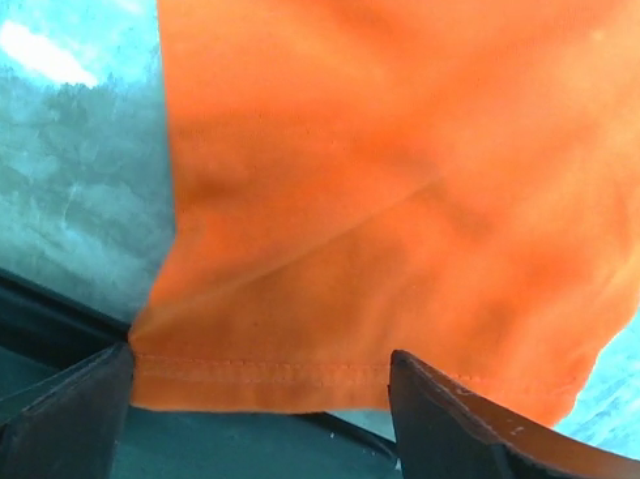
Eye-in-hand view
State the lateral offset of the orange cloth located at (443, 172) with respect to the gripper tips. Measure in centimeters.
right: 5.1

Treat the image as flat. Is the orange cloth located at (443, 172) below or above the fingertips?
above

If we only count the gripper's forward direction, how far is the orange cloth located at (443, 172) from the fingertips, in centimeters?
3.4

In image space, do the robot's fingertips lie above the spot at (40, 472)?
yes

